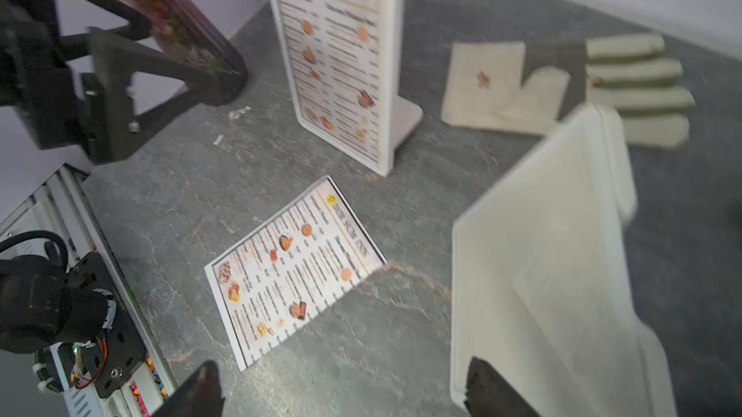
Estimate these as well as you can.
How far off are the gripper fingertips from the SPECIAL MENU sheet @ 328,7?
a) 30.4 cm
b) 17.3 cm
a
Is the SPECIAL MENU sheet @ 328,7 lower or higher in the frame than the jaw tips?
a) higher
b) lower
a
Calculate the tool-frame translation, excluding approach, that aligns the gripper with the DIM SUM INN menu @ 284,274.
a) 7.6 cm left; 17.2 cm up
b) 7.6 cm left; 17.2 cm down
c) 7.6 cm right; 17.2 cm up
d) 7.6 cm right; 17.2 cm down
b
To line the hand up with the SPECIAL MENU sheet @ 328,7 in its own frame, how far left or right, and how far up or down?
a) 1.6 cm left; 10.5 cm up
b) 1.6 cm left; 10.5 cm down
a
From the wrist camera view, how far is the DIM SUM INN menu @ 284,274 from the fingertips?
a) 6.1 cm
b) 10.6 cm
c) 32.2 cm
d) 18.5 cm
c
